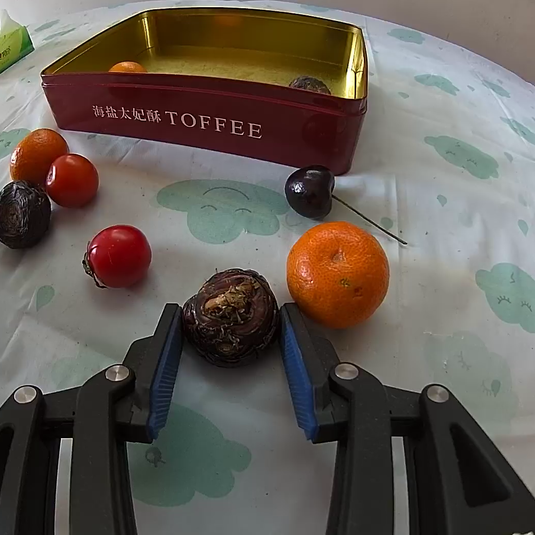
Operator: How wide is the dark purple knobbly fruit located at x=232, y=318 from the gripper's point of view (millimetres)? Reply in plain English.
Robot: The dark purple knobbly fruit located at x=232, y=318 has a width of 36 millimetres.
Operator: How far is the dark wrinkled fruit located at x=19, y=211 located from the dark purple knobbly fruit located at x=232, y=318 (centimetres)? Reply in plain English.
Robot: The distance separating the dark wrinkled fruit located at x=19, y=211 and the dark purple knobbly fruit located at x=232, y=318 is roughly 12.5 centimetres.
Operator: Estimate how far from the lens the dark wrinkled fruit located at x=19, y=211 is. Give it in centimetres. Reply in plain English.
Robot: From the viewpoint of this photo, the dark wrinkled fruit located at x=19, y=211 is 14.1 centimetres away.
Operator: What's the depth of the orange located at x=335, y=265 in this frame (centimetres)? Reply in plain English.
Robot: The depth of the orange located at x=335, y=265 is 10.8 centimetres.
